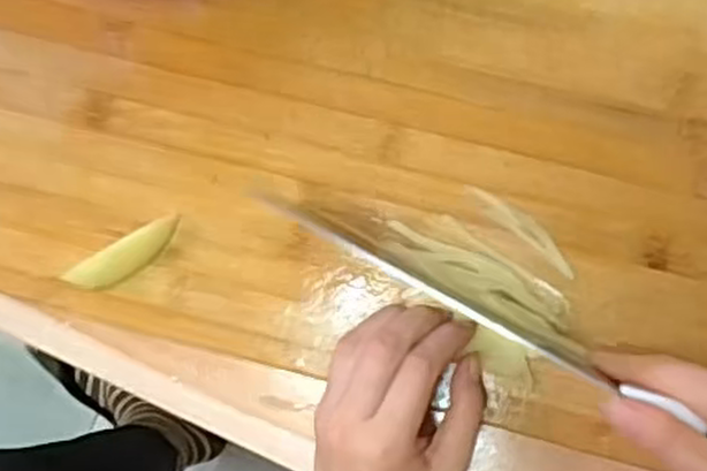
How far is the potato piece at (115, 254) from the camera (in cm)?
43.5
